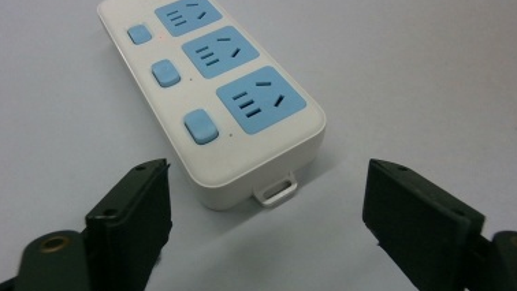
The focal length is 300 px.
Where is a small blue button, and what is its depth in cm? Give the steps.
Position in the image: (200, 125)
Endpoints: (190, 133), (211, 120)
Size in pixels = √((211 - 190)² + (133 - 120)²) = 25 px
Actual size ≈ 1.2 cm
Depth = focal length × actual size / size in pixels = 300 × 1.2 / 25 = 14.4 cm
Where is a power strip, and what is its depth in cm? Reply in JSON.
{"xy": [242, 120], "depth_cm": 14.3}
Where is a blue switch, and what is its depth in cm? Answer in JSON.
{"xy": [140, 34], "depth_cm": 17.9}
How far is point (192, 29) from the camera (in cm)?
17.9
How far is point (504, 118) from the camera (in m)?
0.177
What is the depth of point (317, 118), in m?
0.143
